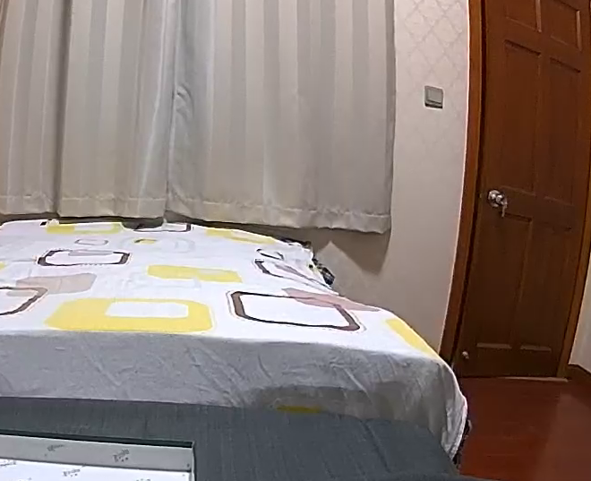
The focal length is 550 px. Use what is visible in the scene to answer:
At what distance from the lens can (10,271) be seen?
44.72 inches

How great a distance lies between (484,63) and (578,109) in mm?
584

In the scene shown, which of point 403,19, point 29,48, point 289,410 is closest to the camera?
point 289,410

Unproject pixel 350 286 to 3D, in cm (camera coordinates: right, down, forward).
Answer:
(23.4, 18.7, 233.1)

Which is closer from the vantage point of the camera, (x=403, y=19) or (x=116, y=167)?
(x=116, y=167)

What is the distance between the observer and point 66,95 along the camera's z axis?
1.924 m

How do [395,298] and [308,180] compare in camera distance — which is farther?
[395,298]

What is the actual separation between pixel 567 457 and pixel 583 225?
1228 mm

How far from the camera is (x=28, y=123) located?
1946 mm

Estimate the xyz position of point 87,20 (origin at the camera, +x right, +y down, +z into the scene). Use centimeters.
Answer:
(-73.4, -89.2, 190.7)

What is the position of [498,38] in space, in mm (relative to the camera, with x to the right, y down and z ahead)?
(961, -965, 2307)

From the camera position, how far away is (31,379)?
0.698 metres

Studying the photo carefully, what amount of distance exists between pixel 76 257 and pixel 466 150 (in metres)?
1.743

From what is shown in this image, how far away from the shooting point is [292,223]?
7.029ft

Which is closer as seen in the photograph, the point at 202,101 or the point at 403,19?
the point at 202,101

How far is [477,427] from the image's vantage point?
76.88 inches

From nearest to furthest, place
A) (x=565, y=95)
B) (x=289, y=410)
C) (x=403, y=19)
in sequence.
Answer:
(x=289, y=410) → (x=403, y=19) → (x=565, y=95)

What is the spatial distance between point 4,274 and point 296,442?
0.819 metres

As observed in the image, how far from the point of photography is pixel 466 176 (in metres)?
2.385

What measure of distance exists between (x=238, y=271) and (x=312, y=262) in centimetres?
59.4

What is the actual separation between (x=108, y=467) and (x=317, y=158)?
1.774 meters

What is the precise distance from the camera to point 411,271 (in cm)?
238.8

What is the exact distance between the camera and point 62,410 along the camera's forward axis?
2.147 feet
